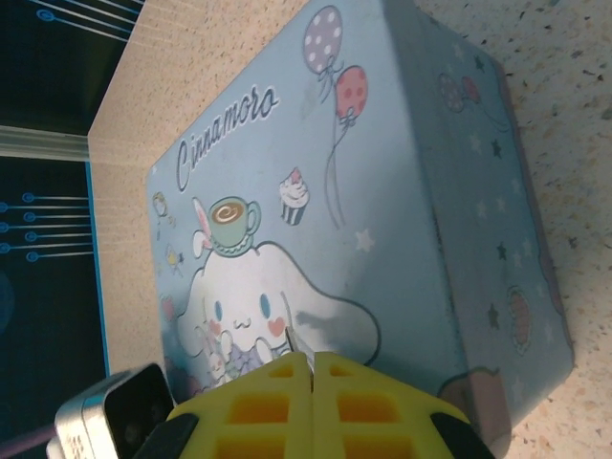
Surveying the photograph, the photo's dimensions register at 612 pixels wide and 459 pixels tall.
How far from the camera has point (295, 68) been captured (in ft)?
0.364

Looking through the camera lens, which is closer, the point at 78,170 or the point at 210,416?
the point at 210,416

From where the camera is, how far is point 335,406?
0.215 ft

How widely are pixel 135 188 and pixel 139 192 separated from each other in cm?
1.5

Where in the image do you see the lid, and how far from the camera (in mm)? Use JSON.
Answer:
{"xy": [382, 172], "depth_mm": 89}

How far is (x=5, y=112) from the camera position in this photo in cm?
61.8

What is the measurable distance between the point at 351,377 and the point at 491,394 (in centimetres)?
3.3

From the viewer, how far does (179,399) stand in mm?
171

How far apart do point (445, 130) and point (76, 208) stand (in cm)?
79.5

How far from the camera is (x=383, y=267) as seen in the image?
0.089m

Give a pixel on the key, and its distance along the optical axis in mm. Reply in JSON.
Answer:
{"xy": [297, 340], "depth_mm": 112}

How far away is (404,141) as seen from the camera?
8.4 centimetres

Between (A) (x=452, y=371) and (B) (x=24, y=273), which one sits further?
(B) (x=24, y=273)

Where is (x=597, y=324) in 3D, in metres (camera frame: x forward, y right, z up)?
(0.118, 0.092, -0.029)

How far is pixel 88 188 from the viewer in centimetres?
74.1

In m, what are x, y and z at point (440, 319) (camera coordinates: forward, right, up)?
(0.078, 0.028, -0.018)

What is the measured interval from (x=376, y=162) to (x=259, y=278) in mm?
58

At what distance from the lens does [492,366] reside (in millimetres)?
85

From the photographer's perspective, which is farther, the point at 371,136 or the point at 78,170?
the point at 78,170
